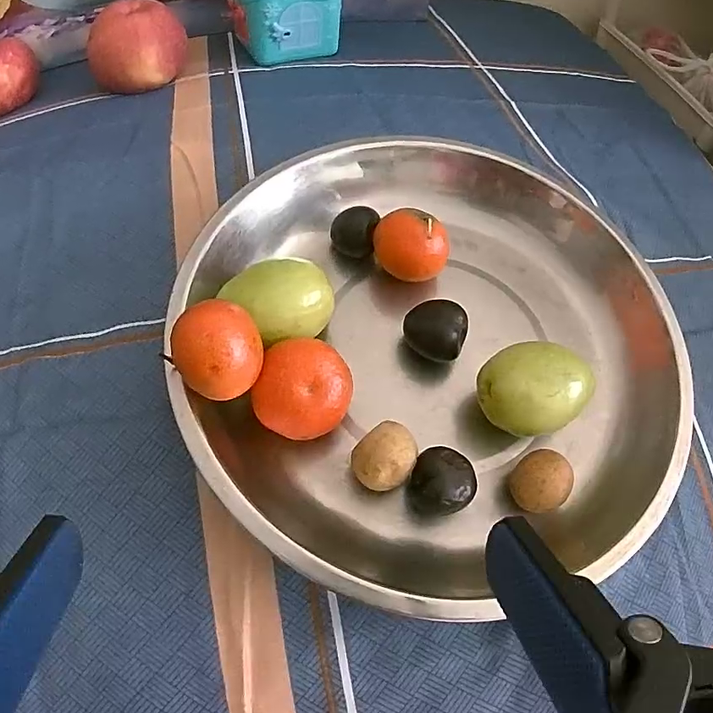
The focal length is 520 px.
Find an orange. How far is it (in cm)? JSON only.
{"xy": [304, 389], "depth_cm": 19.1}
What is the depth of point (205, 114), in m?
0.310
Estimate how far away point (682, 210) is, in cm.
27.2
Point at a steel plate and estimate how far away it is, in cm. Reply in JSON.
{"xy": [534, 267], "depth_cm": 24.8}
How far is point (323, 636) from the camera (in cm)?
17.5
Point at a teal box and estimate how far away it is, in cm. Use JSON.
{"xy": [284, 7], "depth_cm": 30.6}
